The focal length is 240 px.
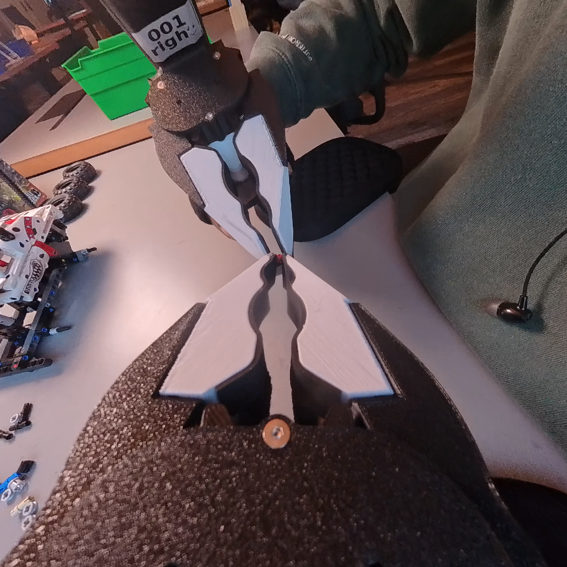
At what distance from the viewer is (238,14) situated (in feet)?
2.609

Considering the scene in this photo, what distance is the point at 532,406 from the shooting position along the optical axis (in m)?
0.141

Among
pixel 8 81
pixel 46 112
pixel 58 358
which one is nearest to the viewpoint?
pixel 58 358

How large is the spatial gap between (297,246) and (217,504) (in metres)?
0.240

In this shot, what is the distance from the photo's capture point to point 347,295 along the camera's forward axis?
0.220m

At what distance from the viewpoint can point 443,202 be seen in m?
0.173

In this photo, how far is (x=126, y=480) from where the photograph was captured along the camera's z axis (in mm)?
45

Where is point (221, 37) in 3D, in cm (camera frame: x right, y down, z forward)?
(-21.3, -84.3, 81.4)

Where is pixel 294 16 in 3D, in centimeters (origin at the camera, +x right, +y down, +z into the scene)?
(1.0, -25.7, 22.9)

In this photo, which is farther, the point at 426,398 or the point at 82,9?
the point at 82,9

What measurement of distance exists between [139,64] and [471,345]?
0.722 metres

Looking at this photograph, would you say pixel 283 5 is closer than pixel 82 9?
Yes

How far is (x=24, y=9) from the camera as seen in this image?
9.489 ft

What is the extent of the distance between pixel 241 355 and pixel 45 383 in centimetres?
28.6

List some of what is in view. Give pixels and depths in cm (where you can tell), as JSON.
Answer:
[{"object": "green bin", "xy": [113, 76], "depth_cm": 48.7}, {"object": "small red pin", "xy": [278, 257]}]

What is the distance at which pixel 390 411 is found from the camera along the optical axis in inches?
2.38

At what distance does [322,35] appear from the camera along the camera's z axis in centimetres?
23.0

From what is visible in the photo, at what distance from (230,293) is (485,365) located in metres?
0.186
